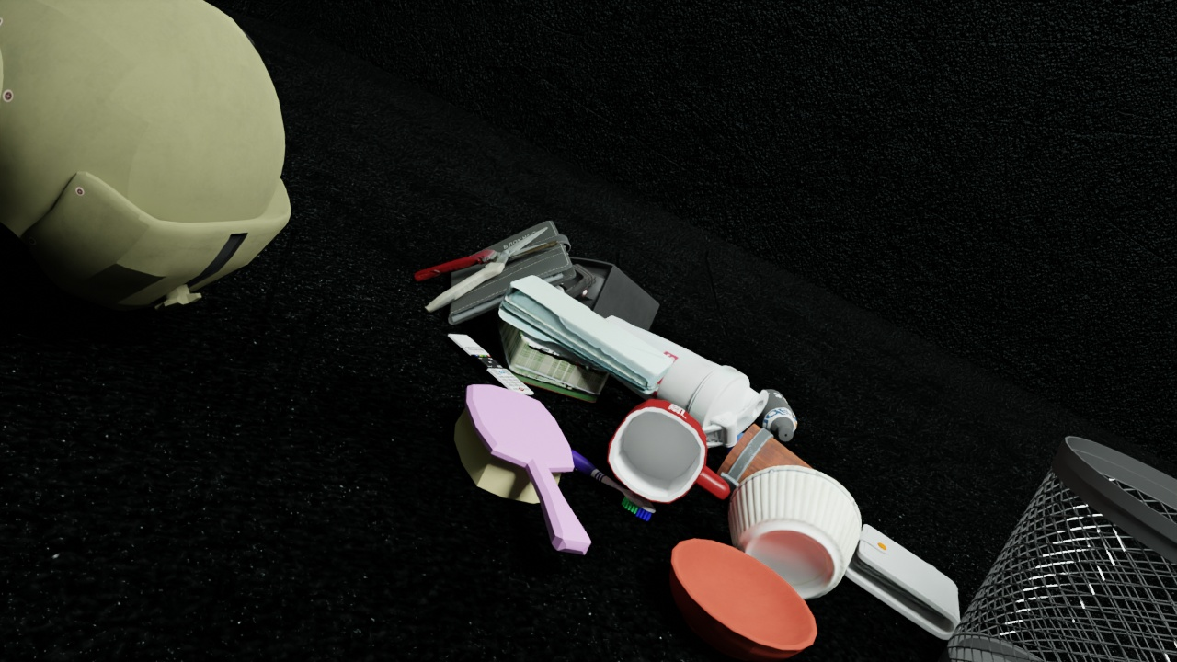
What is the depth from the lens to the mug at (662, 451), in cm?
78.7
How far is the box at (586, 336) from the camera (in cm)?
94.0
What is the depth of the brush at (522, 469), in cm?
69.3
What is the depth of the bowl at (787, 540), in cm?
72.4
